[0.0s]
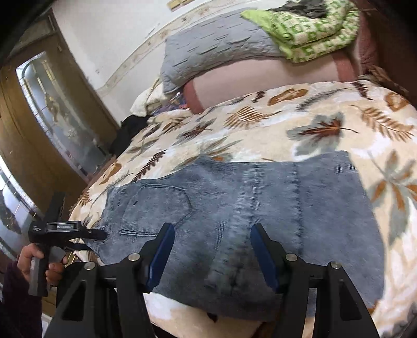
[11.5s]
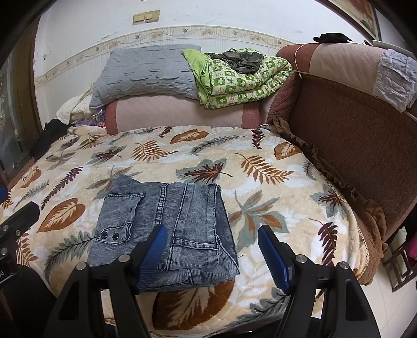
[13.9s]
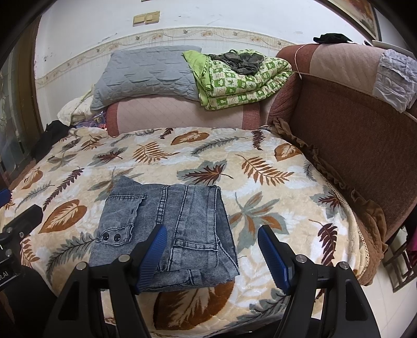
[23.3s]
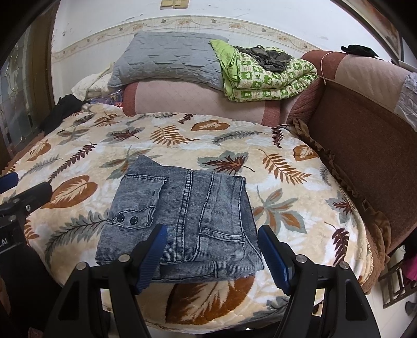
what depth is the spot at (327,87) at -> Approximately 54.9cm
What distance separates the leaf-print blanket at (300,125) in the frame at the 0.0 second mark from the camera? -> Approximately 29.3cm
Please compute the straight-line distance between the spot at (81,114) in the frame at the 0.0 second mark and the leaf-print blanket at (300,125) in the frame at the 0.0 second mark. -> Approximately 151.8cm
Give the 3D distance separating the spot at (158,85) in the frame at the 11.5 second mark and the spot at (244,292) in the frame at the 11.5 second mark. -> Approximately 79.3cm
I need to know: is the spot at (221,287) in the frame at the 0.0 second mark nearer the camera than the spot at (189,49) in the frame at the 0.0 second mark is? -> Yep
